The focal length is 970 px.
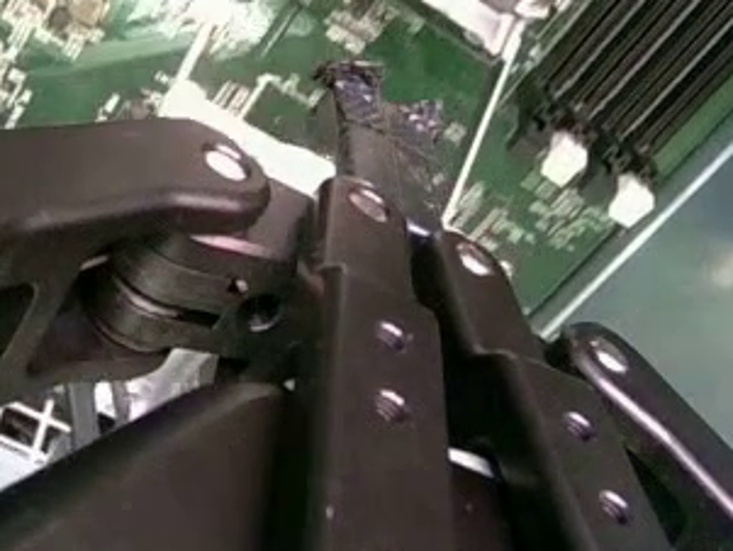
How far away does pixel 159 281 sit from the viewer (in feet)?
0.352

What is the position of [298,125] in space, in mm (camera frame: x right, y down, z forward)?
(-16, -36, 228)

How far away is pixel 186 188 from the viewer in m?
0.104

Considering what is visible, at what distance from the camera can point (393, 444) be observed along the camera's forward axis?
7.9 centimetres

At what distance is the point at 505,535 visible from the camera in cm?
8.9

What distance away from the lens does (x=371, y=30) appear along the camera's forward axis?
0.215m

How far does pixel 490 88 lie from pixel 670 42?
4.1 cm

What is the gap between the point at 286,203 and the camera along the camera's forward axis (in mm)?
127

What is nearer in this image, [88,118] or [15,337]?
[15,337]

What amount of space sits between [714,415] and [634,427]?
9.5 centimetres

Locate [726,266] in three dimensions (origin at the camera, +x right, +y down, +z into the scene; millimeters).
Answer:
(78, -2, 216)

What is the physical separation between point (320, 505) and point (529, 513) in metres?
0.027

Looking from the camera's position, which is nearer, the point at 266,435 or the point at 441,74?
the point at 266,435

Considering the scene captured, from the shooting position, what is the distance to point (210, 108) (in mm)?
224

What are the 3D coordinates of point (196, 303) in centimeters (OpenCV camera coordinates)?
(-2.0, 0.3, 11.0)

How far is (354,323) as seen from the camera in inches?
3.69

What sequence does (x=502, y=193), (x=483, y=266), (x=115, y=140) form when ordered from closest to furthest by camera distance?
1. (x=115, y=140)
2. (x=483, y=266)
3. (x=502, y=193)

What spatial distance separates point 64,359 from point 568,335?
0.063m

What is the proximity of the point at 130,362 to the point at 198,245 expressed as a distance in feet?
0.051

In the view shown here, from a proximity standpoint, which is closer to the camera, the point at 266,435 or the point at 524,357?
the point at 266,435

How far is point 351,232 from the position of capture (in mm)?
115

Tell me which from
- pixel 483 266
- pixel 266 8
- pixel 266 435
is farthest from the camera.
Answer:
pixel 266 8

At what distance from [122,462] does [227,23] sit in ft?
0.515
